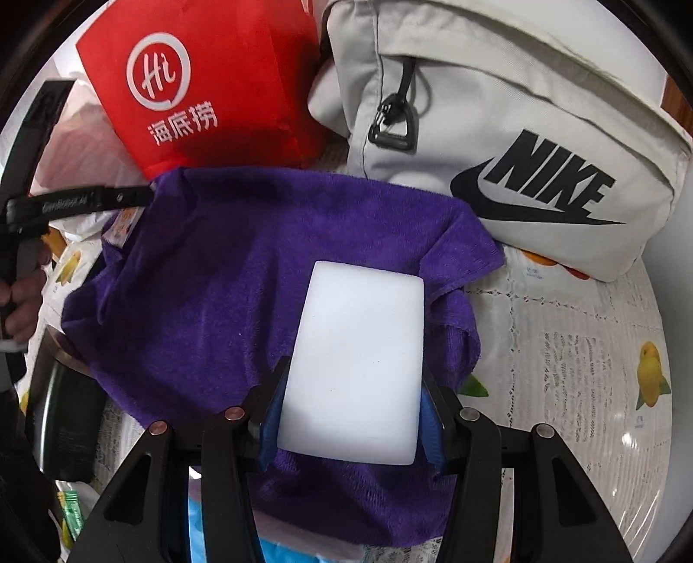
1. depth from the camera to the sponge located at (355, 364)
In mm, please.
From the lens, the sponge located at (355, 364) is about 98 mm away.
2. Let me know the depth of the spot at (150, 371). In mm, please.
The range from the camera to the spot at (150, 371) is 150 mm.
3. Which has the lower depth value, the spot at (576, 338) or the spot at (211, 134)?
Between the spot at (211, 134) and the spot at (576, 338), the nearer to the camera turns out to be the spot at (576, 338).
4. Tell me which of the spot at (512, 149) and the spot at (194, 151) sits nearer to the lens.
Of the spot at (512, 149) and the spot at (194, 151), the shallower in depth is the spot at (512, 149).
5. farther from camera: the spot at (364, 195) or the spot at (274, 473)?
Of the spot at (364, 195) and the spot at (274, 473), the more distant from the viewpoint is the spot at (364, 195).
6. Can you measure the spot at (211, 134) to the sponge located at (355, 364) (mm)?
Straight-line distance, the spot at (211, 134) to the sponge located at (355, 364): 236 mm.
